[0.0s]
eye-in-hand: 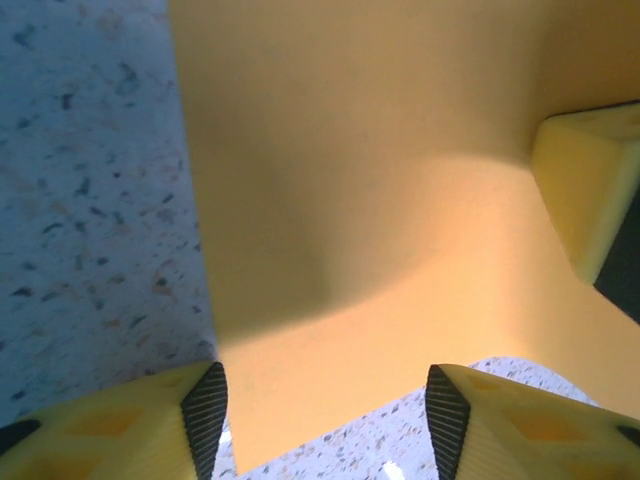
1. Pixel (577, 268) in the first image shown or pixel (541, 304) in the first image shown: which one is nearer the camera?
Pixel (577, 268) in the first image shown.
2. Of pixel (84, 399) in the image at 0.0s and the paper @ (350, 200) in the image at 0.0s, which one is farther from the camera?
The paper @ (350, 200) in the image at 0.0s.
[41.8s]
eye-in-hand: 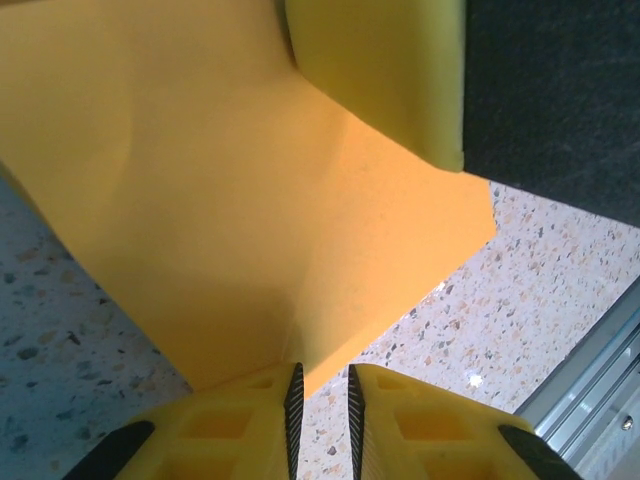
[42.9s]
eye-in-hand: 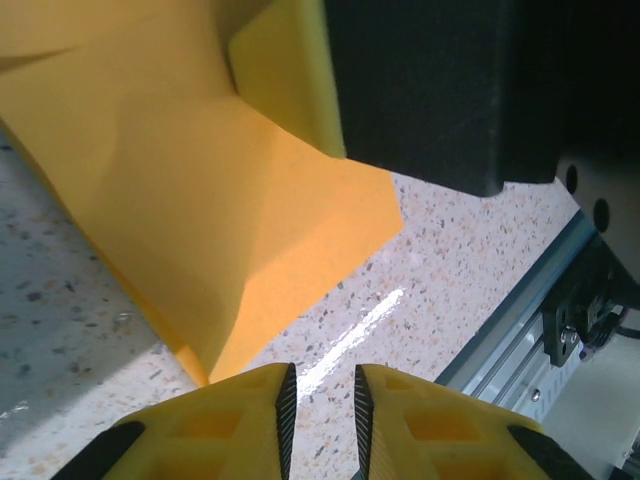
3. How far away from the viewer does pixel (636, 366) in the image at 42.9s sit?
0.543 m.
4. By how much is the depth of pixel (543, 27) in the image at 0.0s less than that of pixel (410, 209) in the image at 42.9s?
0.050 m.
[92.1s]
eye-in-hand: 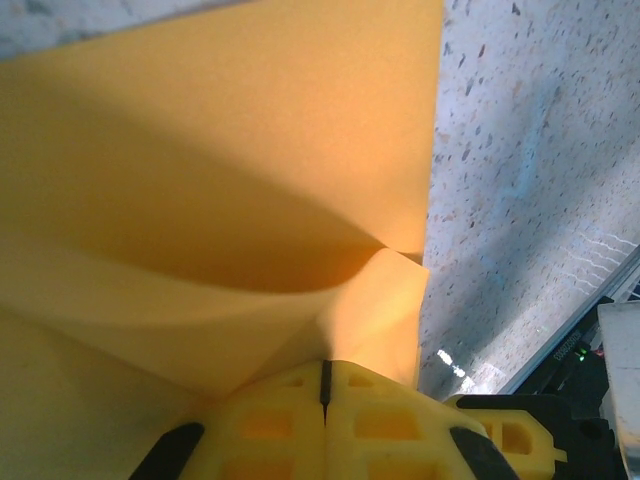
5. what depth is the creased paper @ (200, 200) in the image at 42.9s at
0.105 m.
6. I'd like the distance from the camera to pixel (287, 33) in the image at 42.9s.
0.076 m.
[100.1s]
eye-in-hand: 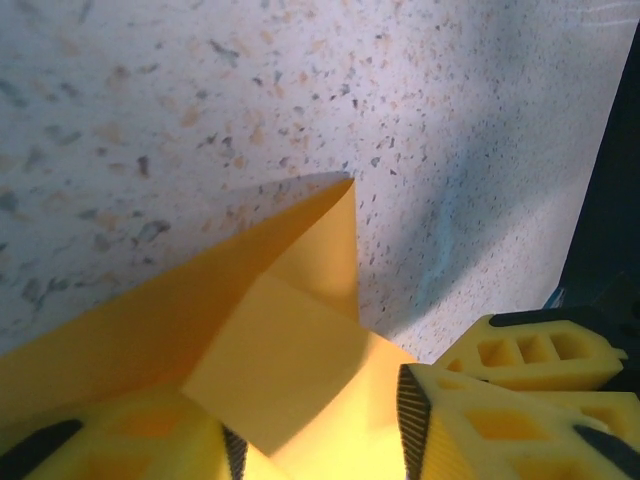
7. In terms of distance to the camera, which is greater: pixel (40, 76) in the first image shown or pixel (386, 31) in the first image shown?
Pixel (386, 31) in the first image shown.
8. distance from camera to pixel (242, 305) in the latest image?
0.089 m.
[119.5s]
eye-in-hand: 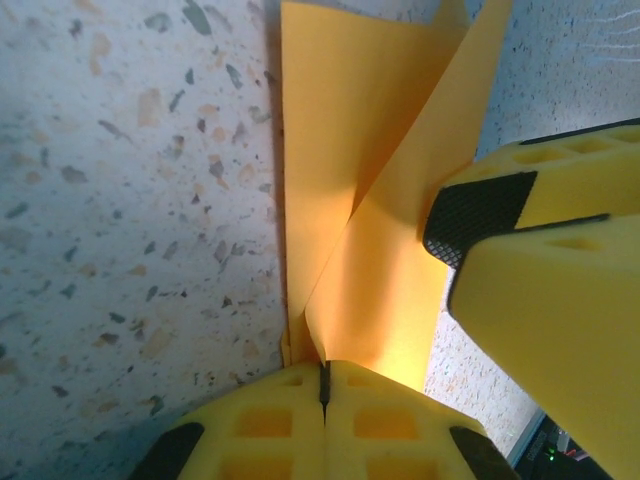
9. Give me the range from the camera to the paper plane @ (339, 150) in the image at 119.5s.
0.079 m.
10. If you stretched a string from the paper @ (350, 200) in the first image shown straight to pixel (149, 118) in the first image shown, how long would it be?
0.049 m.
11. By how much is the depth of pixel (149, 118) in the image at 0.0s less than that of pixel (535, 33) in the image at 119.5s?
0.077 m.
